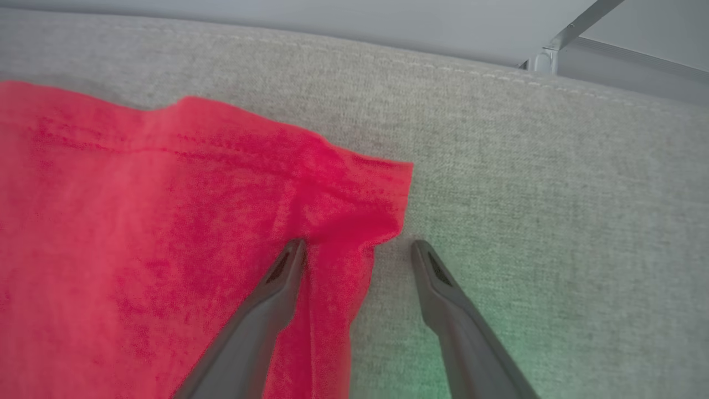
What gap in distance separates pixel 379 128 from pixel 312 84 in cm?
3.9

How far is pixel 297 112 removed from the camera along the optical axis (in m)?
0.126

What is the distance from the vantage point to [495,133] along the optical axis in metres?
0.128

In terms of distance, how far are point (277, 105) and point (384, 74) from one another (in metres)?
0.053

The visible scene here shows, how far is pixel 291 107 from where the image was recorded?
0.126 meters

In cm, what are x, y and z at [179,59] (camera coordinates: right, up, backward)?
(-8.5, 7.8, -12.9)

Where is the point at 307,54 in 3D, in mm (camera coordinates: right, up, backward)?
(-23, 80, -131)

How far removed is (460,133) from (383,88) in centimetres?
4.2

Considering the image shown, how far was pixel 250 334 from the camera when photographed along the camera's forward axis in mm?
69

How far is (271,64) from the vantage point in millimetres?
131

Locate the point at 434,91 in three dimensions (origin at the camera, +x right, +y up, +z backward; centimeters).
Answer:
(3.8, 6.2, -13.0)

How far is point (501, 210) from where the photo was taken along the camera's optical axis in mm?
121

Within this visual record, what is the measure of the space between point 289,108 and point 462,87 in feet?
0.271

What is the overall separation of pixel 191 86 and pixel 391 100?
3.84 inches

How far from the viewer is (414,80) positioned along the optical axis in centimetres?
13.1

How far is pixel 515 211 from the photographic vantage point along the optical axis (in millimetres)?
121

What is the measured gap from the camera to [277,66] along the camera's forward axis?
0.429ft

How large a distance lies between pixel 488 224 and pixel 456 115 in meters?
0.054
